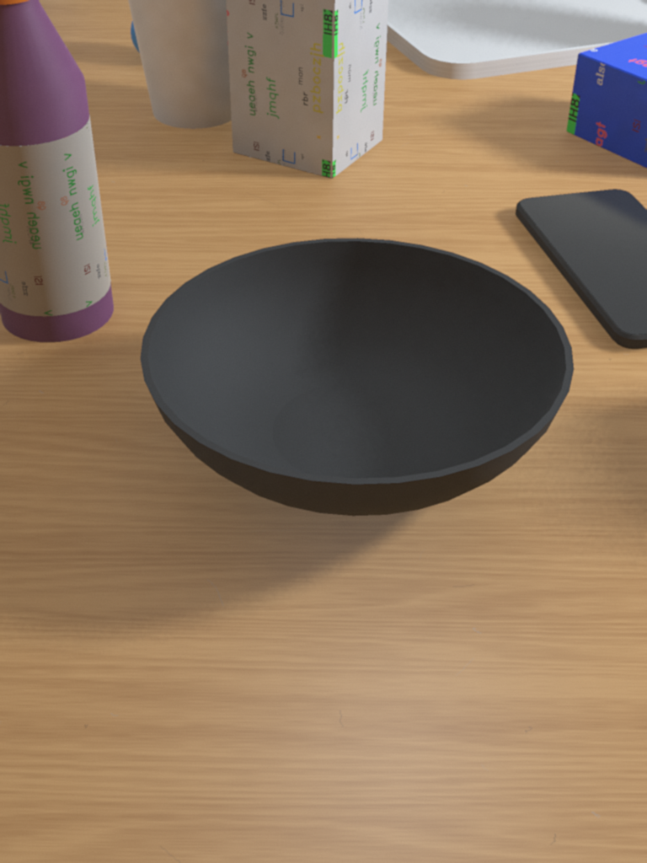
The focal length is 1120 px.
Point 2,227 appears at a camera distance of 49.9 centimetres.
The bowl located at 356,372 appears at a camera distance of 50.9 centimetres.
The phone located at 597,254 appears at a camera distance of 58.9 centimetres.
Point 387,81 appears at a camera distance of 79.7 centimetres.
Point 275,644 appears at a camera distance of 39.0 centimetres.
